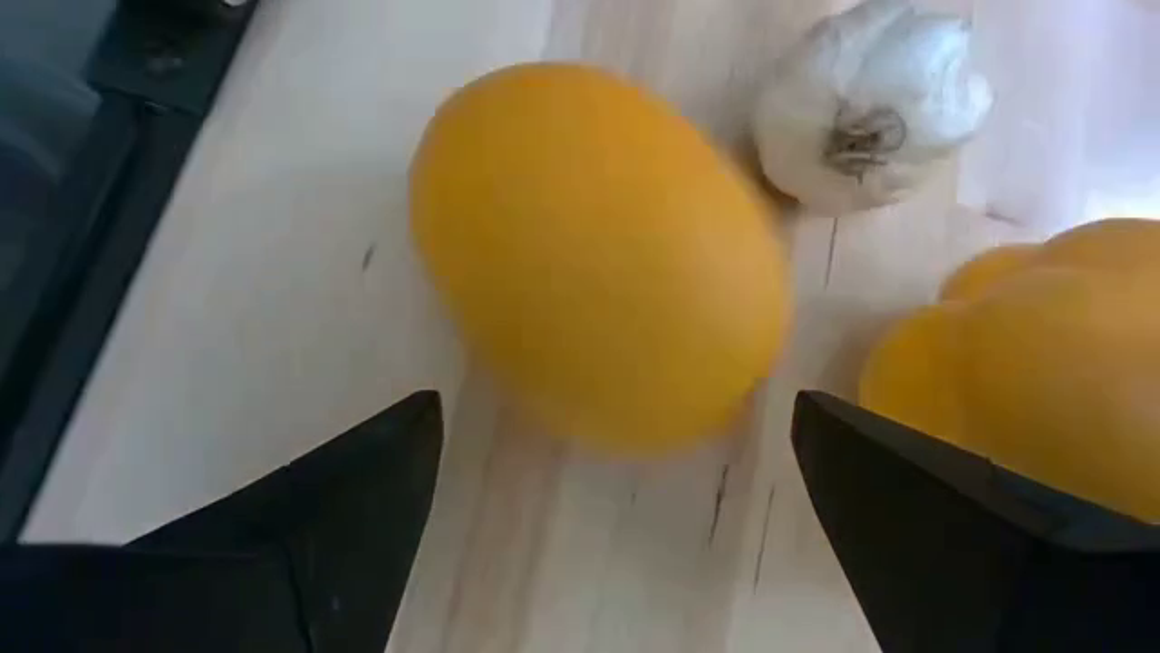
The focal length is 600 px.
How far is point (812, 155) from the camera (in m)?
0.140
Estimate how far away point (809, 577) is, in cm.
13.9
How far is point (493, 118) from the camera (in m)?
0.098
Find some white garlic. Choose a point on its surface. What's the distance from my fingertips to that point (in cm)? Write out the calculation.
Where the fingertips would meet: pixel (636, 425), depth ≈ 10.9 cm
White garlic: pixel (876, 97), depth ≈ 12.3 cm
Forward = object depth - fingertip depth = 12.3 - 10.9 = 1.4 cm
Right of the fingertips ≈ 5.2 cm
Down from the fingertips ≈ -6.6 cm
Distance = √(forward² + right² + down²) = √(1.4² + 5.2² + (-6.6)²) = 8.5 cm
